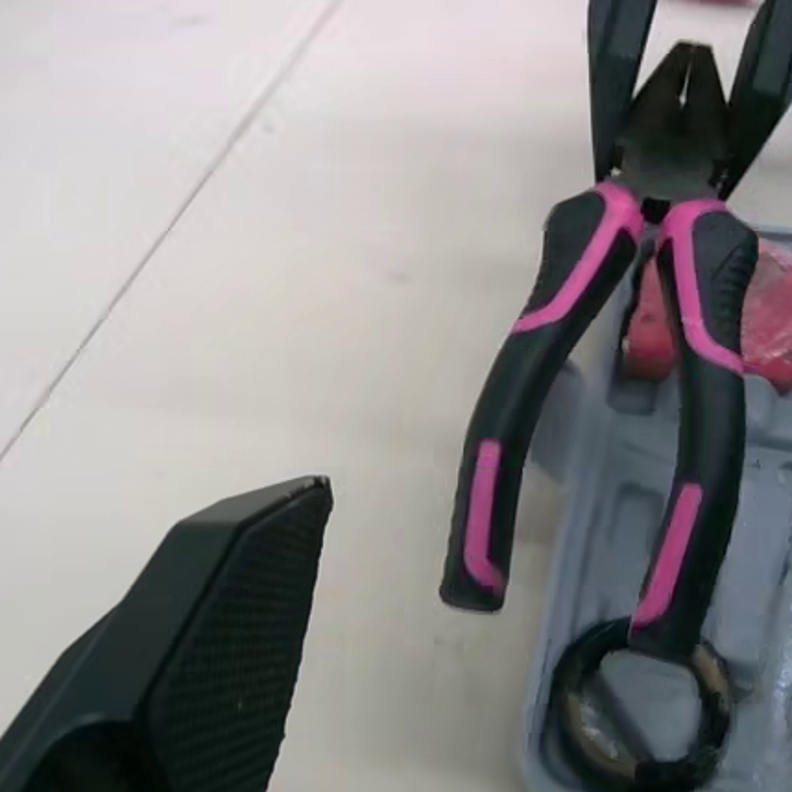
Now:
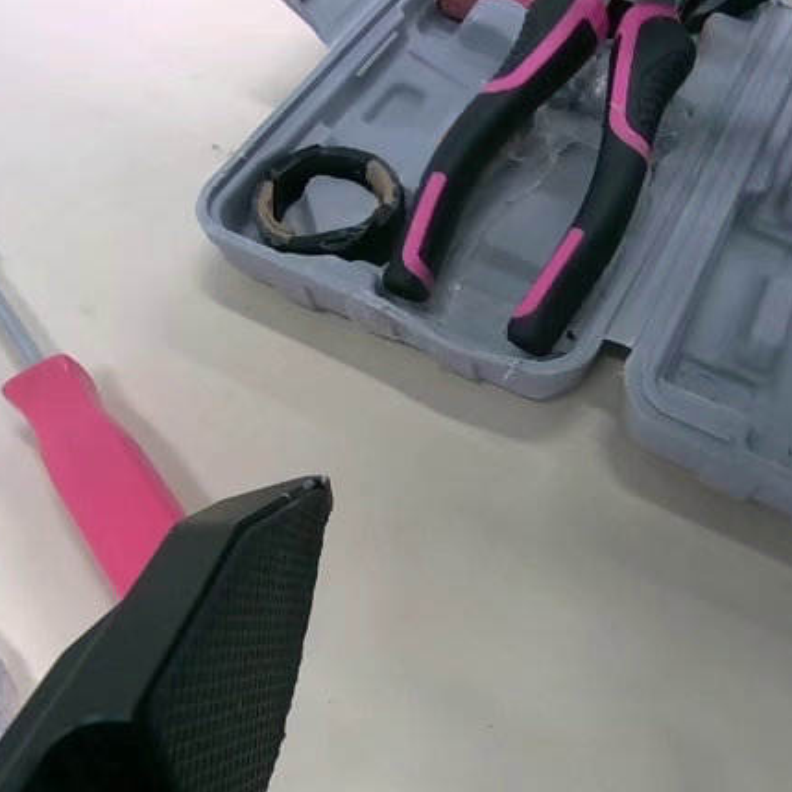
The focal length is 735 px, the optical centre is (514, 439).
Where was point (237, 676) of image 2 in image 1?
on the gripper
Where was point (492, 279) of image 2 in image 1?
out of view
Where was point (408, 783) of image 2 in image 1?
out of view
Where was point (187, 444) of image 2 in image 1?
out of view
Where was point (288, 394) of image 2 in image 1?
out of view
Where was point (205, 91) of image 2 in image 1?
[401, 540]
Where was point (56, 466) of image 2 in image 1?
out of view
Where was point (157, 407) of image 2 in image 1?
out of view
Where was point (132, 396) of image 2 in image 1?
out of view
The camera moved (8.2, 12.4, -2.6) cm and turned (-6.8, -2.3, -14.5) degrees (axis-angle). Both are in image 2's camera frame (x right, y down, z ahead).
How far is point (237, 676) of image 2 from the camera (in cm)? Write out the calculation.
In image 1: it moves with the camera, so can't triangulate
Depth ≈ 7.0 cm
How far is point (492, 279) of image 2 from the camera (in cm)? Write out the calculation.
In image 1: out of view, so can't triangulate
Depth ≈ 22.1 cm
